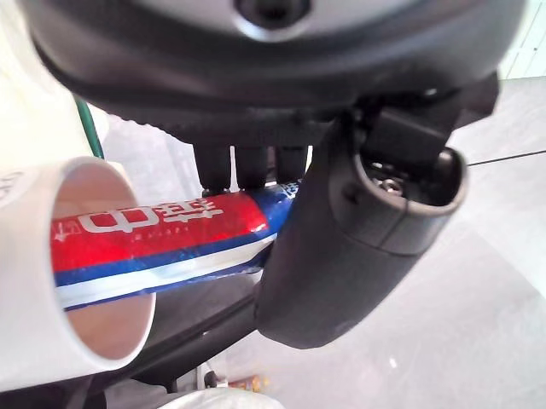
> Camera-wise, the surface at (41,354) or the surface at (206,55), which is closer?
the surface at (206,55)
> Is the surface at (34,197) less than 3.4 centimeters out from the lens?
no
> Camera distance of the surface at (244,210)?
roughly 10.4 centimeters
